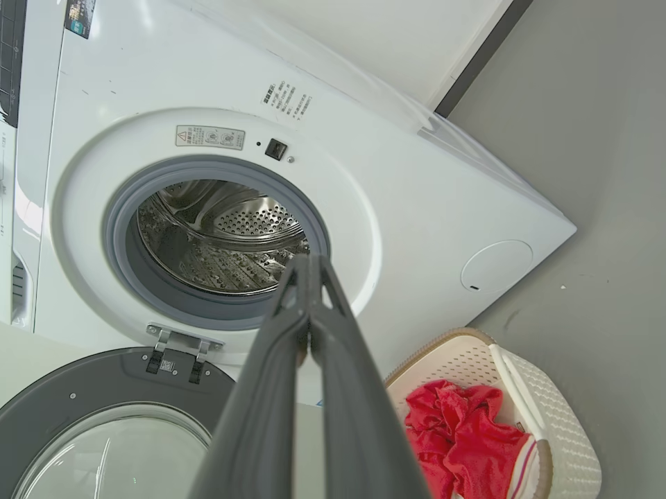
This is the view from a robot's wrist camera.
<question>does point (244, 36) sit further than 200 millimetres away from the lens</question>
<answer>Yes.</answer>
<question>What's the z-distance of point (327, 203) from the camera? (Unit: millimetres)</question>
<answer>480</answer>
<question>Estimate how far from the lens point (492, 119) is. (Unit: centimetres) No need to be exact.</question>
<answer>85</answer>
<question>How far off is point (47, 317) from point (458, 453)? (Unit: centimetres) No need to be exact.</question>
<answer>69</answer>
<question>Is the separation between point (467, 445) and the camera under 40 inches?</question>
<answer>Yes.</answer>
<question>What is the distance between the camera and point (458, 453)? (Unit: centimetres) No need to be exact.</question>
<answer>50</answer>
